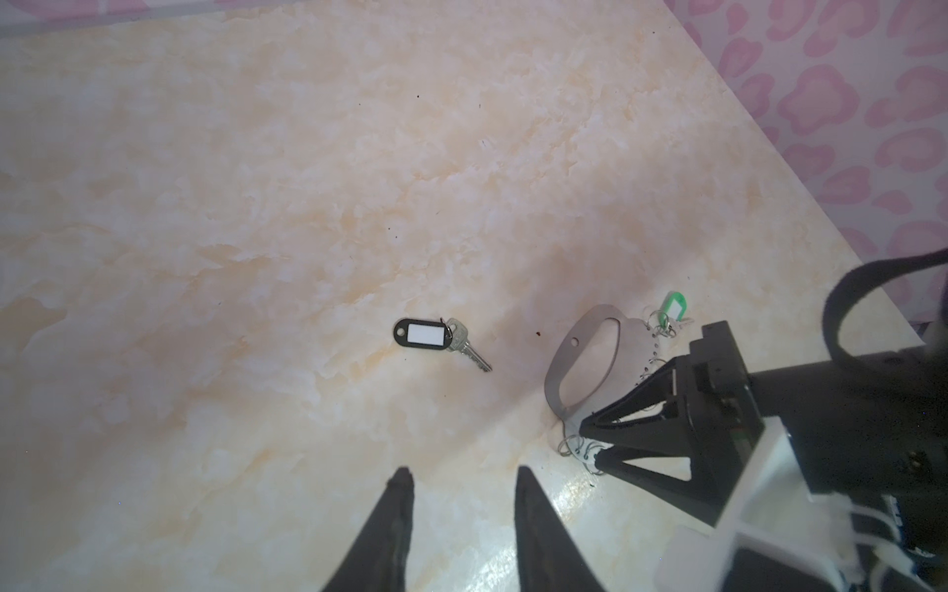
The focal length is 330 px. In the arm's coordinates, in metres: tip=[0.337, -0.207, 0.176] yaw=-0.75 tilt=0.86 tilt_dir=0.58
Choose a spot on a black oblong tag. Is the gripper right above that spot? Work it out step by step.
Black oblong tag: at (426, 334)
Going straight down, the gripper lands at: (398, 452)
Offset right in the image ≈ 0.018 m
Offset up in the image ≈ 0.084 m
Image right, in the arm's axes = (cos(yaw), sin(yaw)) = (cos(-0.75), sin(-0.75)) = (0.732, -0.682)
Image up, in the arm's axes = (-sin(yaw), cos(yaw)) = (0.682, 0.732)
Move = offset right * image right + offset up * image up = 0.018 * (0.732, -0.682) + 0.084 * (0.682, 0.732) = (0.070, 0.049) m
New position = tip + move = (0.337, -0.207) + (0.070, 0.049) = (0.407, -0.158) m
Distance to move = sqrt(0.070^2 + 0.049^2) = 0.085 m
Lined up (within 0.02 m)? 0.085 >= 0.02, so no
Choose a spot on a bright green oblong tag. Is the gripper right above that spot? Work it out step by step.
Bright green oblong tag: at (674, 307)
Going straight down, the gripper lands at: (398, 452)
Offset right in the image ≈ 0.290 m
Offset up in the image ≈ 0.129 m
Image right, in the arm's axes = (cos(yaw), sin(yaw)) = (cos(-0.75), sin(-0.75)) = (0.732, -0.682)
Image up, in the arm's axes = (-sin(yaw), cos(yaw)) = (0.682, 0.732)
Move = offset right * image right + offset up * image up = 0.290 * (0.732, -0.682) + 0.129 * (0.682, 0.732) = (0.300, -0.103) m
New position = tip + move = (0.337, -0.207) + (0.300, -0.103) = (0.637, -0.310) m
Distance to move = sqrt(0.300^2 + (-0.103)^2) = 0.317 m
Lined up (within 0.02 m)? 0.317 >= 0.02, so no
